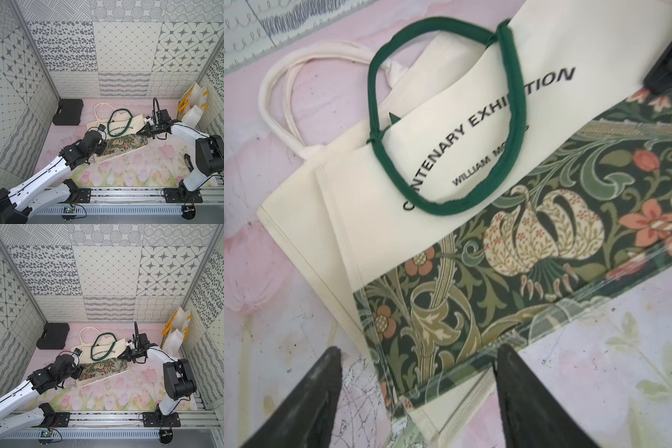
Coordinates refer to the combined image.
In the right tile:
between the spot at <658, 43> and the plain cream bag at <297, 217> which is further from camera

The plain cream bag at <297, 217>

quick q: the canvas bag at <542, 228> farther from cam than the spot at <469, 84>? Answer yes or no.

No

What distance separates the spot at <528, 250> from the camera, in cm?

20.9 centimeters

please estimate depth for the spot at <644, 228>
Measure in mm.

180 millimeters

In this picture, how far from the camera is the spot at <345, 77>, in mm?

371 millimeters

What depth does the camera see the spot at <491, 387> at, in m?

0.246 meters

